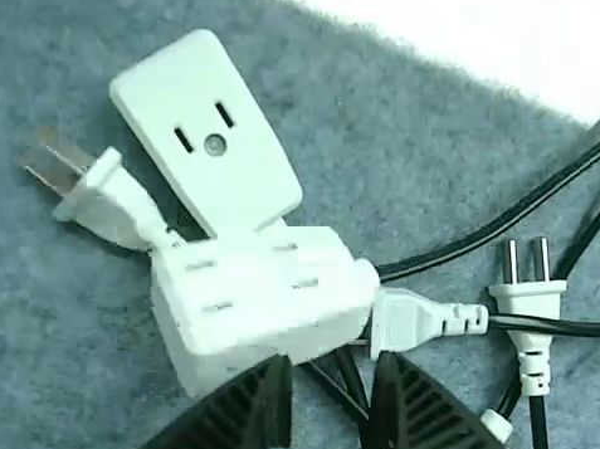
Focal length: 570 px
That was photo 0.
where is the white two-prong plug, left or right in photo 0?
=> right
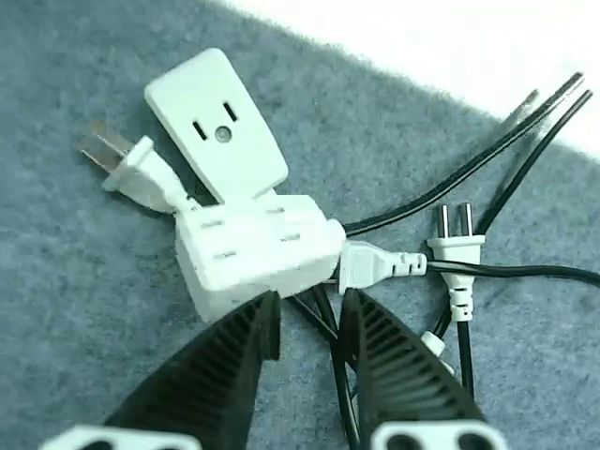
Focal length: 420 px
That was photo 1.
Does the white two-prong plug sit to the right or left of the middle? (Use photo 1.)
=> right
